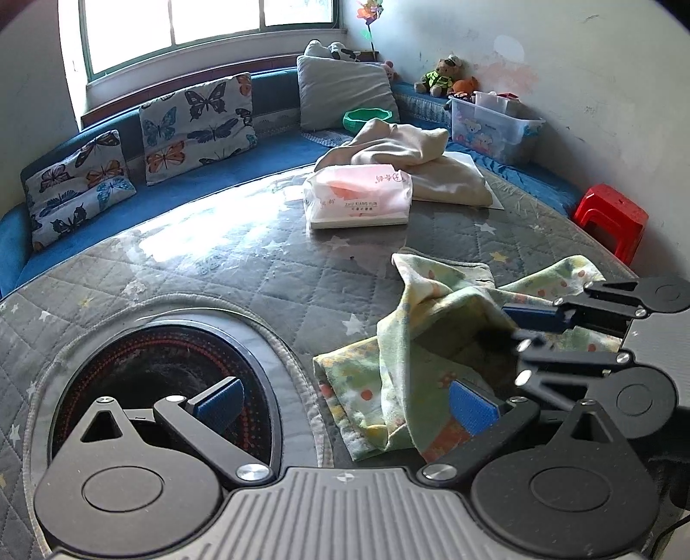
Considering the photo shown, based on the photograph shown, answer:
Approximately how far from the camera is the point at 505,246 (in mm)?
365

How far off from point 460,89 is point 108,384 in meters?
1.981

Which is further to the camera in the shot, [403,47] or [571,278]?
[403,47]

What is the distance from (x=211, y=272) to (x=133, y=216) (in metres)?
1.099

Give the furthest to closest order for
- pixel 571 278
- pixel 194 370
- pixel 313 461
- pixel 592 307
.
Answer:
pixel 571 278 > pixel 194 370 > pixel 313 461 > pixel 592 307

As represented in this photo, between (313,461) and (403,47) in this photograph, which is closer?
(313,461)

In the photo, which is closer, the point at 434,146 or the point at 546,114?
the point at 434,146

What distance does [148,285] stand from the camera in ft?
1.054

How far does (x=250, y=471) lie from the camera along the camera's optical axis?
0.197 ft

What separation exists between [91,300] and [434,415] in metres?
0.398

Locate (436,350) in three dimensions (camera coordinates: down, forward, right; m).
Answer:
(0.031, 0.198, 0.057)

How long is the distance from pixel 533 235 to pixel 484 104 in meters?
1.282

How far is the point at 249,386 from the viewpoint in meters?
0.245

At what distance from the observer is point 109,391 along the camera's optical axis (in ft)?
0.757

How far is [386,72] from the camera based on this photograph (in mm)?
1704

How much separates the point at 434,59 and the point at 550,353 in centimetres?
218.0

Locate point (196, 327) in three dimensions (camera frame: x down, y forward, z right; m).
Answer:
(0.024, 0.284, -0.144)

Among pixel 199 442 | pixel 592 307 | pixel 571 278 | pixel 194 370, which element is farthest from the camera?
pixel 571 278

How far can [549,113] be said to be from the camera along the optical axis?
3.806 feet

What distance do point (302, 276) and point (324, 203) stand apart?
0.328ft

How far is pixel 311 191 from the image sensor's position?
0.367m

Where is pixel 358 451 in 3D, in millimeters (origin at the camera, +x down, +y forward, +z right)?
(98, 195, 7)

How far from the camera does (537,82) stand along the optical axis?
3.646 ft
